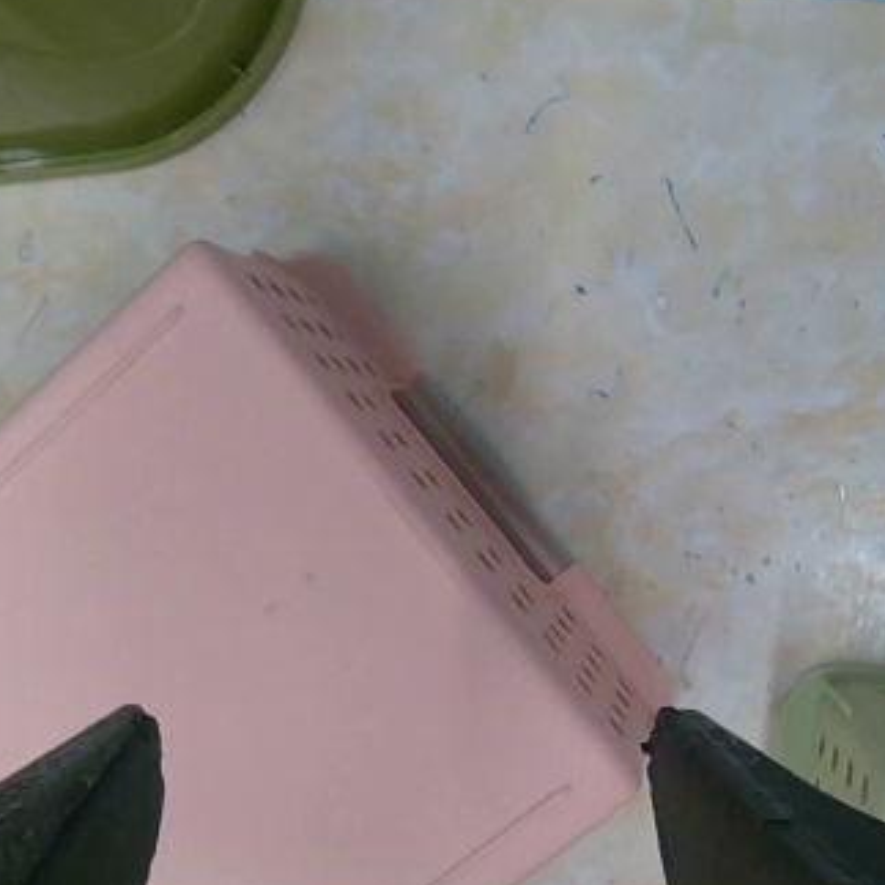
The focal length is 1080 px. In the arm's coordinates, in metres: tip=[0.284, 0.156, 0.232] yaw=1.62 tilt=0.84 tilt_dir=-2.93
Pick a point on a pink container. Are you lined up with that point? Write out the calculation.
Pink container: pixel (215, 532)
Spot straight below the gripper: (510, 632)
Gap right in the picture ≈ -0.080 m
Gap up in the picture ≈ 0.025 m
Picture right, in the arm's axes = (cos(yaw), sin(yaw)) = (cos(1.62), sin(1.62)) = (-0.049, 0.999)
Picture up, in the arm's axes = (-sin(yaw), cos(yaw)) = (-0.999, -0.049)
Move = gap right × picture right + gap up × picture up = -0.080 × (-0.049, 0.999) + 0.025 × (-0.999, -0.049) = (-0.021, -0.081) m
Target = tip + move = (0.284, 0.156) + (-0.021, -0.081) = (0.263, 0.075) m
Distance to move = √((-0.021)² + (-0.081)²) = 0.084 m
Lined up (within 0.02 m)? 0.084 ≥ 0.02, so no
